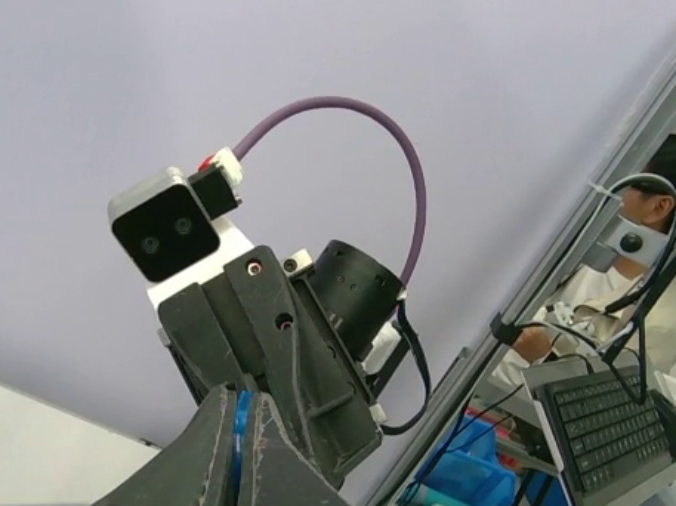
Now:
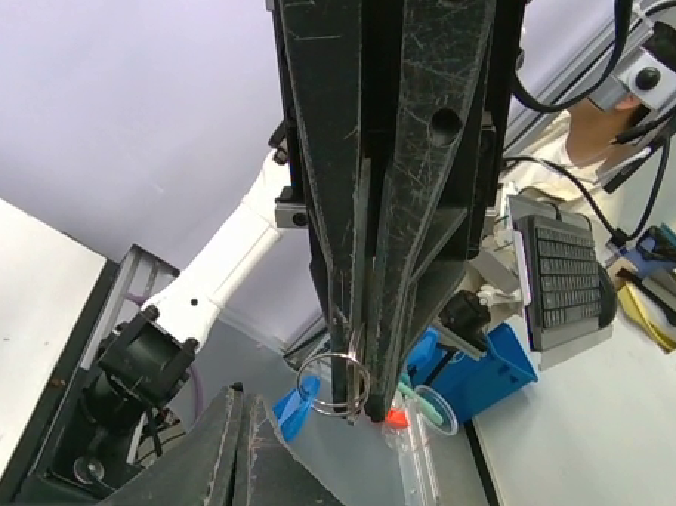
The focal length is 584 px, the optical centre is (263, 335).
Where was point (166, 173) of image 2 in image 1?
hidden
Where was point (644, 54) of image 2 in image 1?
[622, 221]
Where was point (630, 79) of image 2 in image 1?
[616, 244]
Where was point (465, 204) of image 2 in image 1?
moved
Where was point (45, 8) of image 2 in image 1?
[106, 273]
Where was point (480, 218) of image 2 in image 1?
moved
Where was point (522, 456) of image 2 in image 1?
out of view
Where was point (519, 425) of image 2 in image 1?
out of view
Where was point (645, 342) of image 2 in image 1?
out of view
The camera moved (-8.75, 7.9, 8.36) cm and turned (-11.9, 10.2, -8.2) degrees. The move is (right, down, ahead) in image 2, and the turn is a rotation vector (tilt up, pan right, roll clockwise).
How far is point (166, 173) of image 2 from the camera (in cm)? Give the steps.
Match in image 1: hidden, so can't triangulate
Estimated depth: about 76.4 cm
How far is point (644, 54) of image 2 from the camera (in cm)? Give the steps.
Match in image 1: (622, 221)
Lens distortion: small
With the camera's turn undone = (622, 221) rotated by (11.9, -10.2, 8.2) degrees = (526, 150)
Parallax in x = 526 - 644 = -118 px
Pixels from centre = 526 - 263 = 263 px
Depth = (focal length * move right - pixels from centre * move ahead) / parallax = (584 * (-8.75) - 263 * 8.36) / (-118) = (-5110 - 2198.68) / (-118) = -7308.68 / (-118) = 61.9 cm
